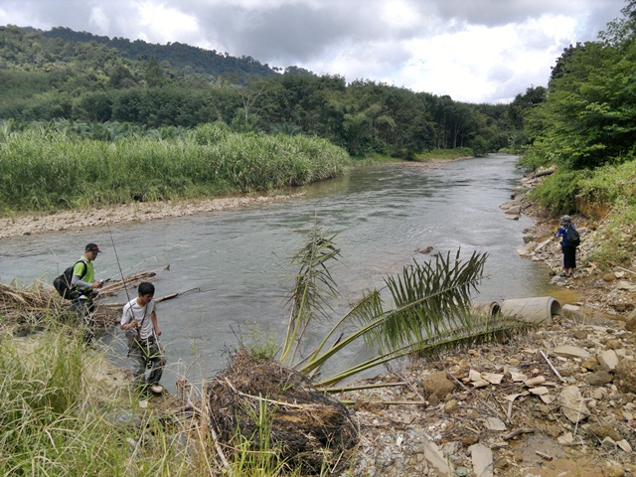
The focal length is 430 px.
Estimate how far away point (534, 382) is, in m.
4.664
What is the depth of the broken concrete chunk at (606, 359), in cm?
474.6
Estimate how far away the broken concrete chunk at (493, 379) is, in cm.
485.9
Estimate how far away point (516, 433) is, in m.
4.049
